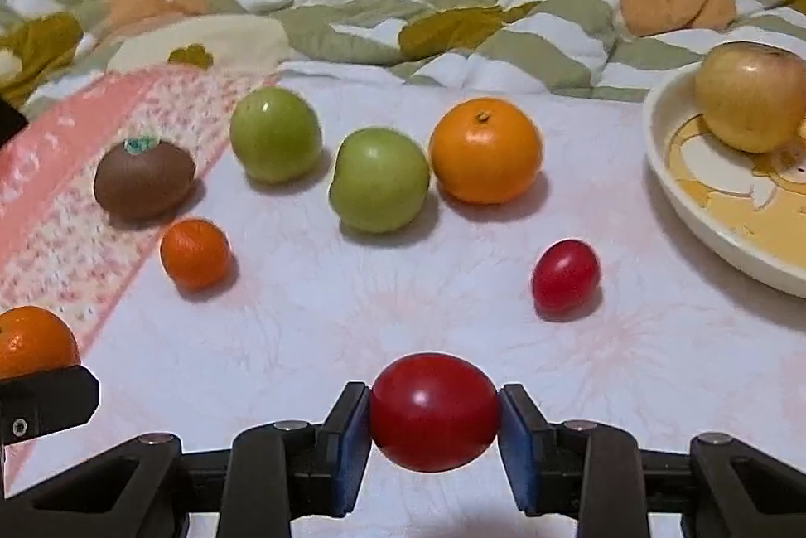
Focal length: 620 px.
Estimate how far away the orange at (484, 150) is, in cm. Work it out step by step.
Real span ≈ 5.7 cm
Endpoints: (429, 150), (542, 150)
Span in pixels = 542 - 429 = 113 px
Depth = focal length · real span / span in pixels = 620 · 5.7 / 113 = 31.3 cm
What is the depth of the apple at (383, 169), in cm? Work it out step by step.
Real span ≈ 5.3 cm
Endpoints: (369, 233), (392, 129)
Span in pixels = √((392 - 369)² + (233 - 129)²) = 107 px
Depth = focal length · real span / span in pixels = 620 · 5.3 / 107 = 30.7 cm
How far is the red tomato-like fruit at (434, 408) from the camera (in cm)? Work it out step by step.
Real span ≈ 2.6 cm
Endpoints: (434, 353), (434, 472)
Span in pixels = 472 - 353 = 119 px
Depth = focal length · real span / span in pixels = 620 · 2.6 / 119 = 13.5 cm
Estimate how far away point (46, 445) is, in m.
0.241
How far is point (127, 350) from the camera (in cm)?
27.8
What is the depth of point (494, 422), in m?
0.133
